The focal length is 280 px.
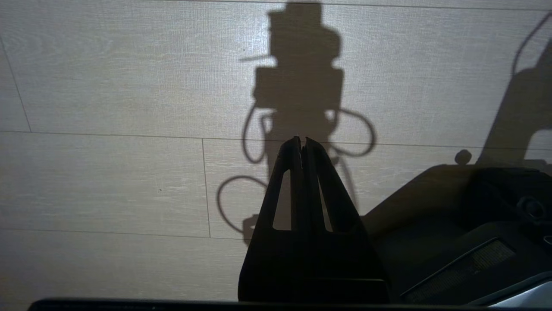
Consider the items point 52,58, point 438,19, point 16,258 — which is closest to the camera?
point 438,19

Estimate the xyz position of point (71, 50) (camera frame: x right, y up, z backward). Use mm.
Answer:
(-302, 161, -408)

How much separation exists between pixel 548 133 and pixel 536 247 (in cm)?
27.7

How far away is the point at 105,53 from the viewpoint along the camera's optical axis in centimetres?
40.7

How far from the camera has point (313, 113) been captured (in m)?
0.43

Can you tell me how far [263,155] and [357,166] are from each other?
0.514 ft

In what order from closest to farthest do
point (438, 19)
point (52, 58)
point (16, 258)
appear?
point (438, 19)
point (52, 58)
point (16, 258)

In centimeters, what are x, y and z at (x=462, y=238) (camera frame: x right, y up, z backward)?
(21.1, -8.9, -31.4)

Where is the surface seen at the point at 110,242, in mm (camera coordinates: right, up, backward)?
(-323, -160, -540)

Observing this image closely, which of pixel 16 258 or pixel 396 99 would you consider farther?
pixel 16 258

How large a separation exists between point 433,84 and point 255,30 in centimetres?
27.1

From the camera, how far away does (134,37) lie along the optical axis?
1.305ft

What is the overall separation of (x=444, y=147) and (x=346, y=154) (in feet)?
0.52

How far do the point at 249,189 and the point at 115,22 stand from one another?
0.32 meters

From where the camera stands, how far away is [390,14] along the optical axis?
1.237 ft

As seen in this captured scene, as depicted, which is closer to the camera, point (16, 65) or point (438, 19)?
point (438, 19)

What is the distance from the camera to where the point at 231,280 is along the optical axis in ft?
1.85

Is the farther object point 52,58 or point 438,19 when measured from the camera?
point 52,58

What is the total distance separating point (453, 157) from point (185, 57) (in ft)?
1.47

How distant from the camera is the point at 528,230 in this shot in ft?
0.92

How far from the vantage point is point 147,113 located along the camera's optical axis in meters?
0.44

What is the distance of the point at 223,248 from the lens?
53.4 cm

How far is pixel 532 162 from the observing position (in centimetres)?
45.0
